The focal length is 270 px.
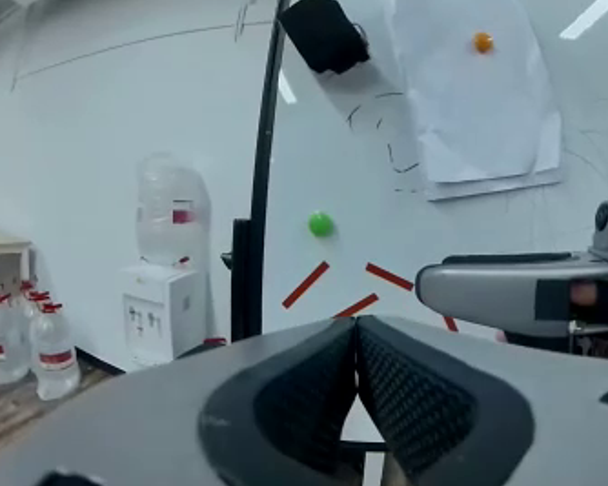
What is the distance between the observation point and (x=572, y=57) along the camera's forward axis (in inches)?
9.08

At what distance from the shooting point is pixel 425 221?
314mm

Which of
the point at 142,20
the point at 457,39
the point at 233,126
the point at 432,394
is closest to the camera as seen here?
the point at 432,394

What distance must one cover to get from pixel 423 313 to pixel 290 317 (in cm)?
16.9

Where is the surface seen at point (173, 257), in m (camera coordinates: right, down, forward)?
(-0.591, 0.079, 1.243)

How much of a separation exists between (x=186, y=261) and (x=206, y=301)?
229 mm

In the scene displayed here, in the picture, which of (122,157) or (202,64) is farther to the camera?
(122,157)

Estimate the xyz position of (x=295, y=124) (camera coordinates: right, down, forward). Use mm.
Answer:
(-14, -152, 334)

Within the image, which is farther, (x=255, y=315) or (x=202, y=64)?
(x=202, y=64)

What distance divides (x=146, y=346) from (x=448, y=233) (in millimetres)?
1353

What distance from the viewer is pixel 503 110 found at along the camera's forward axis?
27.0 cm

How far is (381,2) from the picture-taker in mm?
287

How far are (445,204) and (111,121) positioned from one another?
192.0 centimetres

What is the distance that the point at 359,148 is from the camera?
321 mm

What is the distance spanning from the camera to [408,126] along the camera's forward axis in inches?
11.95

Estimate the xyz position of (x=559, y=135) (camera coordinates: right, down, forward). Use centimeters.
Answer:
(33.0, -12.6, 24.4)

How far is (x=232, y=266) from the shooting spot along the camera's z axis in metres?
0.361

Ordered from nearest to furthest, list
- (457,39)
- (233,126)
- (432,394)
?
(432,394)
(457,39)
(233,126)

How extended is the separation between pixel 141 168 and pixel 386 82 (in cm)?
123.6

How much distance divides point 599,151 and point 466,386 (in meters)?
0.455

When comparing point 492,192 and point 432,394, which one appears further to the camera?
point 492,192

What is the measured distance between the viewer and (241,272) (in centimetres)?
36.2

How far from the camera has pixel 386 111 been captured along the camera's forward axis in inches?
12.10
